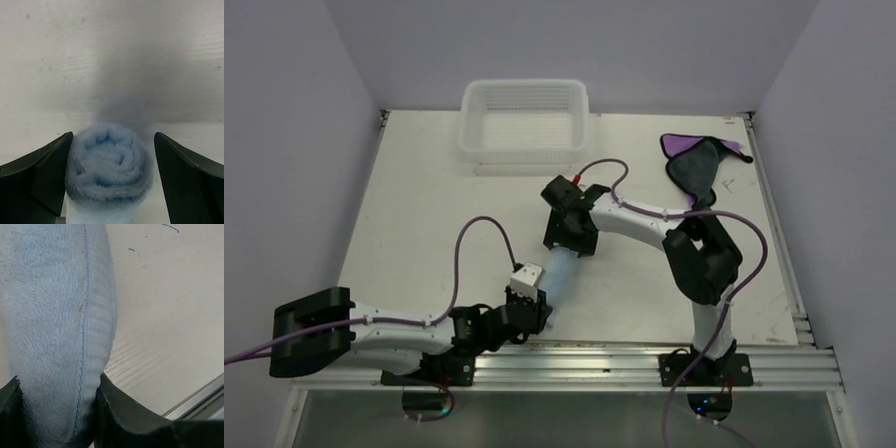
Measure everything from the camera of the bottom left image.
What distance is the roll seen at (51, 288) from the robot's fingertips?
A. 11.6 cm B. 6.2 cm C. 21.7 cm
B
